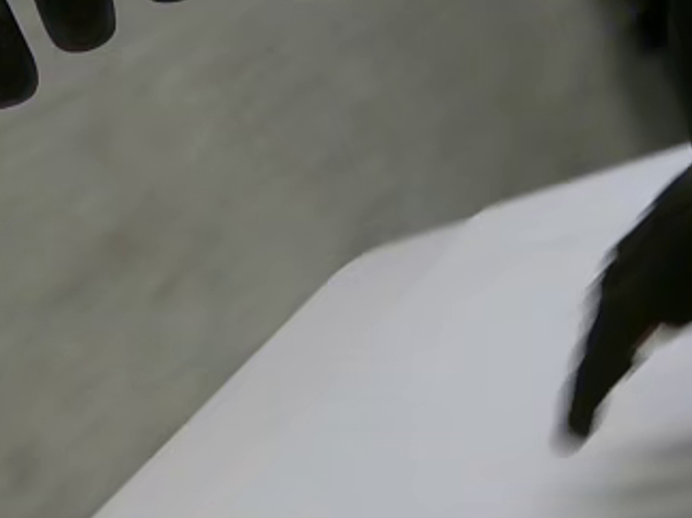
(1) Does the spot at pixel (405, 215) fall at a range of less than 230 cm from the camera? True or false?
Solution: true
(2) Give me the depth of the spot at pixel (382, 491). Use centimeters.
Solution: roughly 46.2 cm
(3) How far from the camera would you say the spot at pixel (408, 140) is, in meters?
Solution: roughly 1.095 m
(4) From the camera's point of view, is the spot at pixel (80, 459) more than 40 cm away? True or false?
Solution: true
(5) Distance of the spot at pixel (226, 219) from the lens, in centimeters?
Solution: roughly 84.6 cm
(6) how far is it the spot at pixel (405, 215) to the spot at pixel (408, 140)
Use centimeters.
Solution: roughly 10.6 cm
